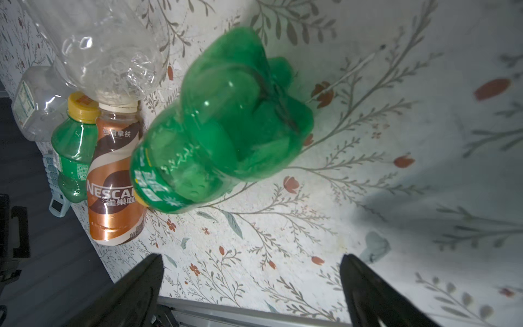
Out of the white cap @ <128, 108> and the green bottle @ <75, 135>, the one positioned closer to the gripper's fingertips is the white cap.
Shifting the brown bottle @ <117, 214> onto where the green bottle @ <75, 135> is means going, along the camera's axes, 45 mm left, 79 mm up and 0 mm back.
